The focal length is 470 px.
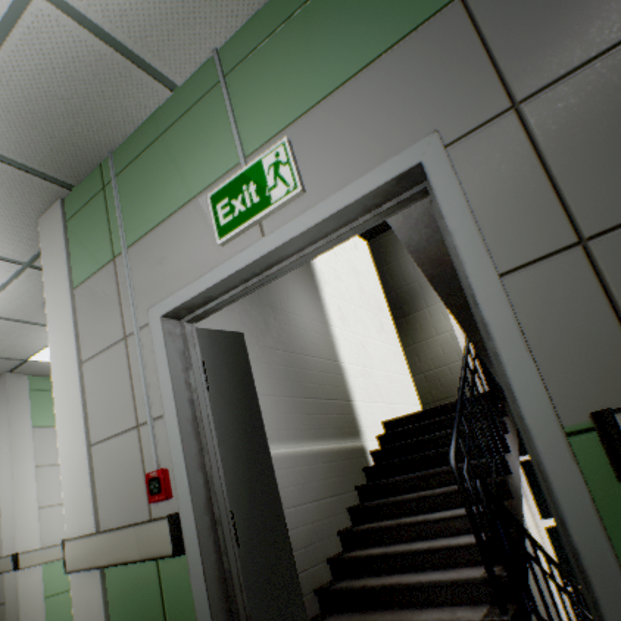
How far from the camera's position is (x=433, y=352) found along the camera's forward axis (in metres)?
7.94

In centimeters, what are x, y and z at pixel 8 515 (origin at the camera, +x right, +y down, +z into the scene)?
(-350, 238, 486)

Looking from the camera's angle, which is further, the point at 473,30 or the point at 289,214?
the point at 289,214

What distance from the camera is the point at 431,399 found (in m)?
7.79

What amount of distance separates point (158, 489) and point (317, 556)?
93.8 inches

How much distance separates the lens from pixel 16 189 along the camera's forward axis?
112 inches

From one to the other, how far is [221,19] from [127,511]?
2458 millimetres

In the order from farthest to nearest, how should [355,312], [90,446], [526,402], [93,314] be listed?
[355,312]
[93,314]
[90,446]
[526,402]

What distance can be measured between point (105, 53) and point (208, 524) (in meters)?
2.29

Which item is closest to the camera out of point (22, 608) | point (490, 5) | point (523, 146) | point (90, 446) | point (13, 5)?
point (523, 146)

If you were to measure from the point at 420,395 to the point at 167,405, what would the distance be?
6.29 metres

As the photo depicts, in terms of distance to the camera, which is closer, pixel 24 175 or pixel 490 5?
pixel 490 5

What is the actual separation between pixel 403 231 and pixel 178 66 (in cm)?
231

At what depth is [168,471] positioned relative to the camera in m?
2.13

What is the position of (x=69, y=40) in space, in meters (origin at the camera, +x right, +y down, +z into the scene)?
(-1.13, -1.25, 2.17)

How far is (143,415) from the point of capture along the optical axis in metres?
2.29

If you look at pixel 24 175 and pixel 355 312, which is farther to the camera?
pixel 355 312

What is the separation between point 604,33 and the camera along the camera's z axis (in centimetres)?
157

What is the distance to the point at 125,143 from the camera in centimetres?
277

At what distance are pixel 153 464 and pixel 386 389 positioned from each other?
5049mm

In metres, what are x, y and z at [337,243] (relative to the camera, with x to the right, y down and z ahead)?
(0.11, -0.28, 2.13)

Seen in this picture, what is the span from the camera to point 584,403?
1.39m

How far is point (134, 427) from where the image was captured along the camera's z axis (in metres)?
2.31
